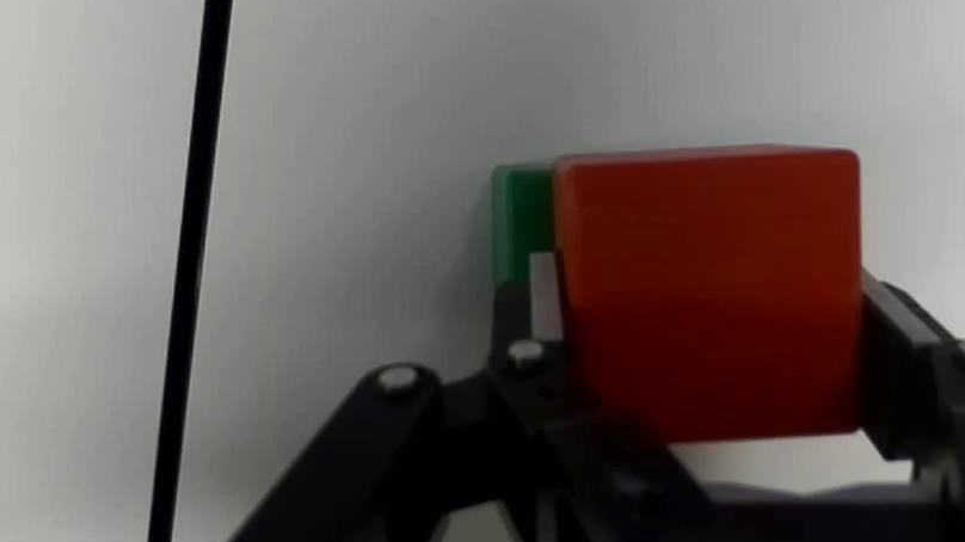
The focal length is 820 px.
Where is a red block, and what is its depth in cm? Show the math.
Position in the image: (713, 253)
Edges: (563, 302), (862, 288)
Size in the image = √((862 - 563)² + (302 - 288)²) = 299 px
Physical size ≈ 5.3 cm
Distance = focal length × physical size / size in the image = 820 × 5.3 / 299 = 14.5 cm
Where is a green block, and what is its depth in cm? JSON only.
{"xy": [521, 217], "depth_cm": 19.6}
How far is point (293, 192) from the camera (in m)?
0.239
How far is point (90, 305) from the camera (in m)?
0.236
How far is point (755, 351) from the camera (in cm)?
14.5
